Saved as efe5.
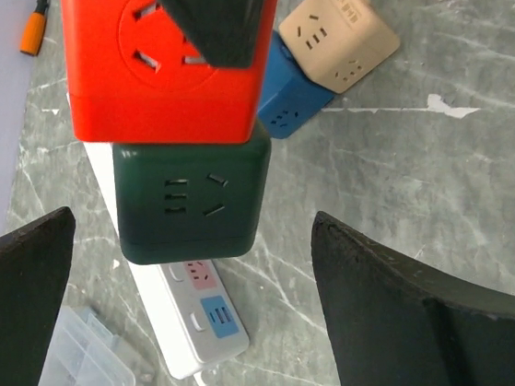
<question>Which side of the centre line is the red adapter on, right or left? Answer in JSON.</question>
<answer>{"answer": "left"}</answer>
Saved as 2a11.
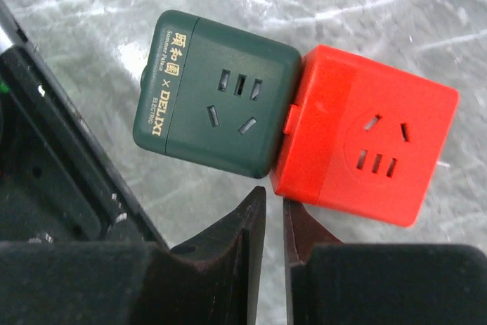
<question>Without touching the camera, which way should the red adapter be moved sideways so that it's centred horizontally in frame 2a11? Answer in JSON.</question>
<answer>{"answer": "left"}</answer>
